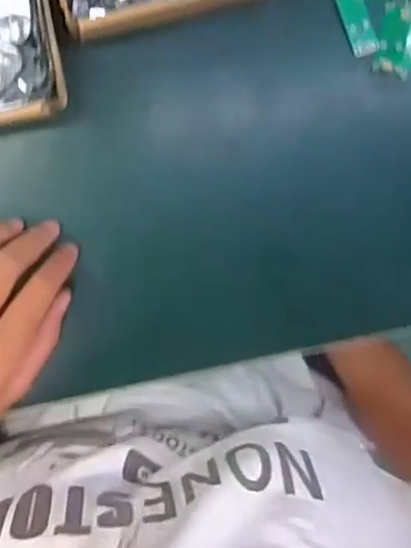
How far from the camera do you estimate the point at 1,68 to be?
0.996 ft

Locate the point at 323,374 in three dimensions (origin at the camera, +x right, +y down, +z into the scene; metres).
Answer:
(0.096, 0.075, 0.526)

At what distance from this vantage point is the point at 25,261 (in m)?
0.320

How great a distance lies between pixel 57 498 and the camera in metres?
0.336

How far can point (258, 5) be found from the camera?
35.6 centimetres

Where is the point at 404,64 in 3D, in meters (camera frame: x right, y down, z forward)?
(0.135, -0.144, 0.373)

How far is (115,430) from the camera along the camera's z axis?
1.358 feet

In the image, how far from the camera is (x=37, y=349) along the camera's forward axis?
0.337m

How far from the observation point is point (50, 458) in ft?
1.238

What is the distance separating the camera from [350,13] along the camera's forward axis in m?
0.365

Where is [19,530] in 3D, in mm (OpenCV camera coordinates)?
(-95, 120, 319)

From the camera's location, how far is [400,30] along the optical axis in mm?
368
